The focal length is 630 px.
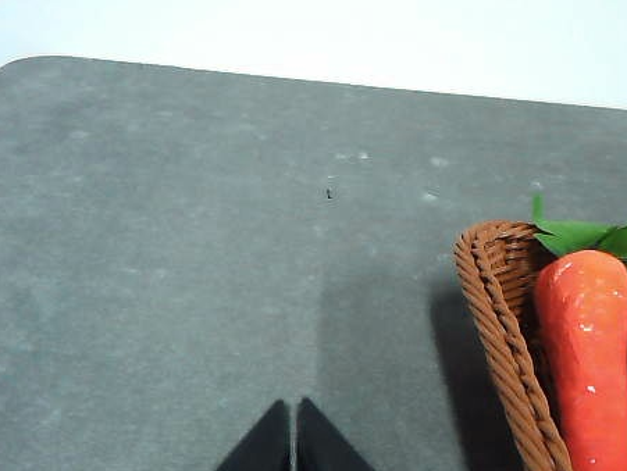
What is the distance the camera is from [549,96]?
0.737 metres

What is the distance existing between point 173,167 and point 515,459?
33.9 centimetres

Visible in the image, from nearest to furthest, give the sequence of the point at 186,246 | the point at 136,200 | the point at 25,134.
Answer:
1. the point at 186,246
2. the point at 136,200
3. the point at 25,134

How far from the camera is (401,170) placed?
540 millimetres

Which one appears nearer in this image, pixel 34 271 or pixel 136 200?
pixel 34 271

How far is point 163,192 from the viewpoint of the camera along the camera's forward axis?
0.463 metres

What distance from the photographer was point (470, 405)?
30.4 cm

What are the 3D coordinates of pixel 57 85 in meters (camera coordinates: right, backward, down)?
(-0.263, -0.654, -0.154)

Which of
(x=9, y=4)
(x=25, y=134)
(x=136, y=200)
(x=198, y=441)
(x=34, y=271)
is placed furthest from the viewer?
(x=9, y=4)

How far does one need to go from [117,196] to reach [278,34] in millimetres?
337

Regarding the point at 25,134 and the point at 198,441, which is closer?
the point at 198,441

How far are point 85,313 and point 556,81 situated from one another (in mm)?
596

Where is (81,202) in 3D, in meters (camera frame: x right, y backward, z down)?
(-0.162, -0.439, -0.023)

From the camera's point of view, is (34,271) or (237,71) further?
(237,71)

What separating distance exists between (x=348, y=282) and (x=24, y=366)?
18.5 centimetres

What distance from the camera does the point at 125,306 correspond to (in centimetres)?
34.5

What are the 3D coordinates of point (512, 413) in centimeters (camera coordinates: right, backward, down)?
(6.9, -21.8, 6.2)

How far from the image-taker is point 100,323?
1.085 ft

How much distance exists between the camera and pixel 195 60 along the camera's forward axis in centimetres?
72.5

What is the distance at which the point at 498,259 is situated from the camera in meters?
0.316

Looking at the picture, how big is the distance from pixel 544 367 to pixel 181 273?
0.209m

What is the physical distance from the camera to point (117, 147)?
0.524 m

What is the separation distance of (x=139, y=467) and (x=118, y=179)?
270mm
